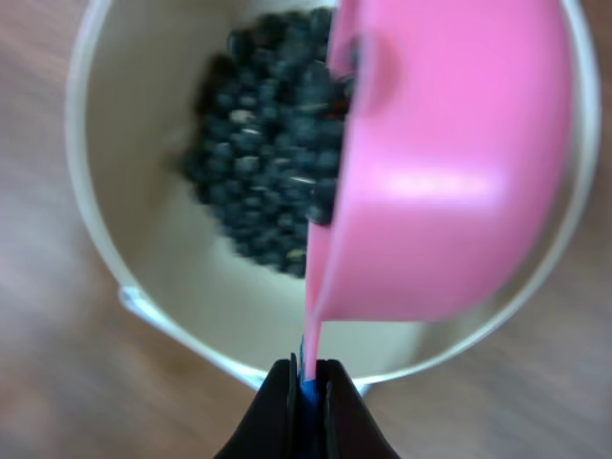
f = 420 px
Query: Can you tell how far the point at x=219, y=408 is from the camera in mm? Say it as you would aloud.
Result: two hundred seventy-nine millimetres
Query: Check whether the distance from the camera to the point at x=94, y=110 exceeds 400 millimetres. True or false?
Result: false
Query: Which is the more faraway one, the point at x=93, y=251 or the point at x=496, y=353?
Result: the point at x=93, y=251
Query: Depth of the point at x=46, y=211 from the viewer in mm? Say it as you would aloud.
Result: two hundred seventy-eight millimetres
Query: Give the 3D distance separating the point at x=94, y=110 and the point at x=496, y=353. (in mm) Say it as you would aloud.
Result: two hundred thirty-six millimetres
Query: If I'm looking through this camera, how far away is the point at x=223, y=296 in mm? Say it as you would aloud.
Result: one hundred eighty millimetres
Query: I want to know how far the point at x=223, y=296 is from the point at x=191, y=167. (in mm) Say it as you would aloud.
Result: sixty-two millimetres
